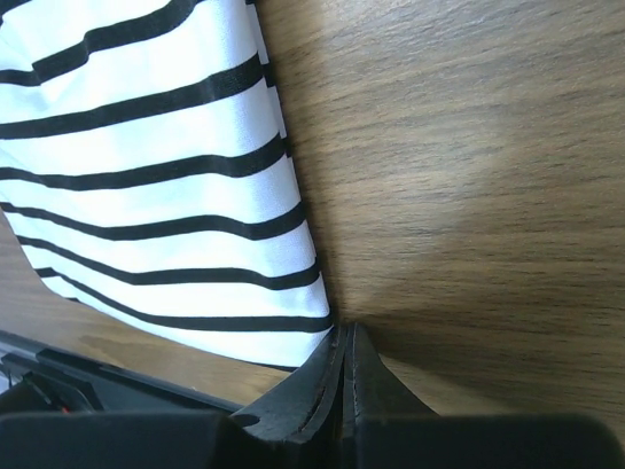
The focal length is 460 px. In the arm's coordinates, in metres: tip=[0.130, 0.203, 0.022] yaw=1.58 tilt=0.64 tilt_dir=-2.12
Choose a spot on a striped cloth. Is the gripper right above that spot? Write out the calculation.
Striped cloth: pixel (147, 189)
Where the gripper would land: (355, 330)
Offset right in the picture ≈ -0.072 m
Offset up in the picture ≈ 0.042 m
Picture right, in the arm's axes = (cos(yaw), sin(yaw)) = (cos(1.58), sin(1.58)) = (-0.009, 1.000)
Picture up, in the arm's axes = (-sin(yaw), cos(yaw)) = (-1.000, -0.009)
Move = offset right * picture right + offset up * picture up = -0.072 * (-0.009, 1.000) + 0.042 * (-1.000, -0.009) = (-0.041, -0.072) m
Target = tip + move = (0.130, 0.203) + (-0.041, -0.072) = (0.089, 0.131) m
Length of the move = sqrt((-0.041)^2 + (-0.072)^2) = 0.083 m
Lined up (within 0.02 m)? 0.083 >= 0.02, so no
